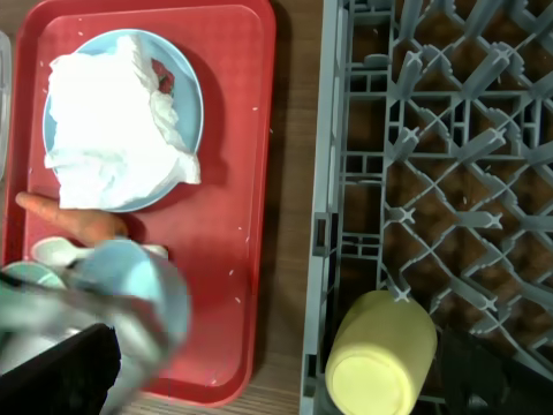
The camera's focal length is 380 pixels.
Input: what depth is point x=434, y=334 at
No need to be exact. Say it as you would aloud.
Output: Two hundred ninety-five millimetres.
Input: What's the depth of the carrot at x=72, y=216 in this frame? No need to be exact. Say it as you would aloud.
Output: Three hundred seventy-three millimetres.
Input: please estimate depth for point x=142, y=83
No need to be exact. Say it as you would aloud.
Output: Three hundred thirty-seven millimetres.
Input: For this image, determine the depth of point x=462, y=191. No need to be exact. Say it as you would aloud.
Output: Three hundred thirteen millimetres.
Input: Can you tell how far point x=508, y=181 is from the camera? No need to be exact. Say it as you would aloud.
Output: Three hundred one millimetres.
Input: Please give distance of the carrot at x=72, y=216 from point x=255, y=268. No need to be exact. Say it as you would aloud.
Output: One hundred ninety-four millimetres.
